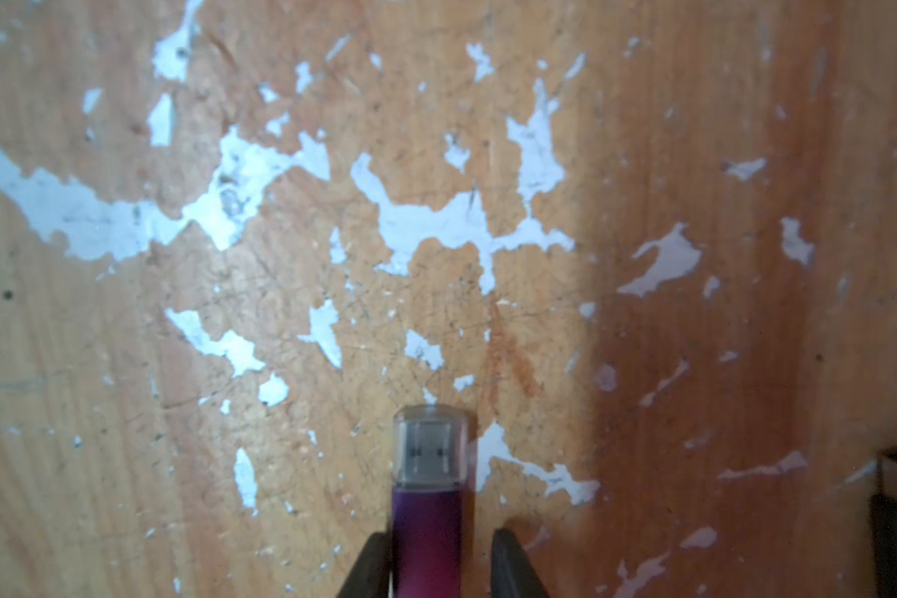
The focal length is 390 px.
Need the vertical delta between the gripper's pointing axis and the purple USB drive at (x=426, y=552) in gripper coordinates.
up: 0.1 cm

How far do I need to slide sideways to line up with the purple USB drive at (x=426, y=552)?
left: 0.4 cm

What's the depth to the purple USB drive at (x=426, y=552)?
approx. 9.5 cm

